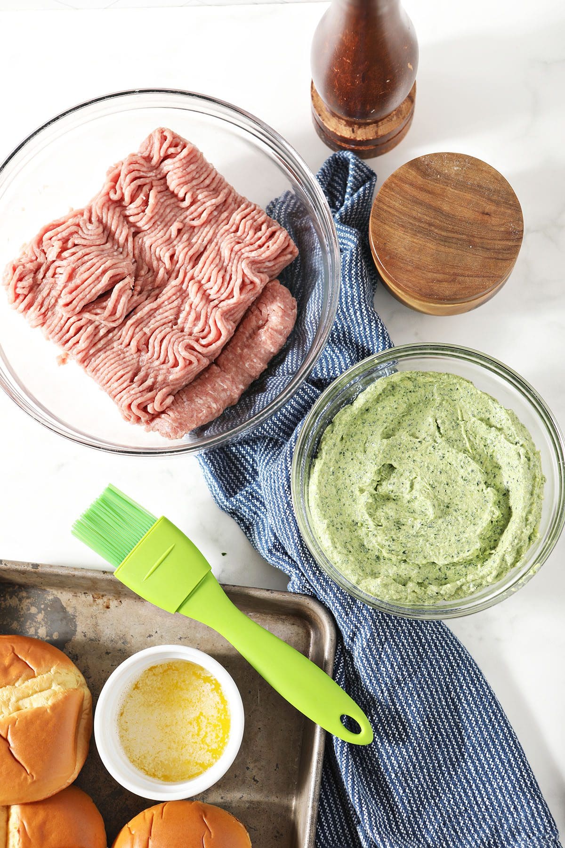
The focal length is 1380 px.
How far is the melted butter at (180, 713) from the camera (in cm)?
80.6
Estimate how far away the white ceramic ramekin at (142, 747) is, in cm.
79.1
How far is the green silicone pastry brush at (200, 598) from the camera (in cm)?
79.2
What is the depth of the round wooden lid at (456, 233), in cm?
81.0
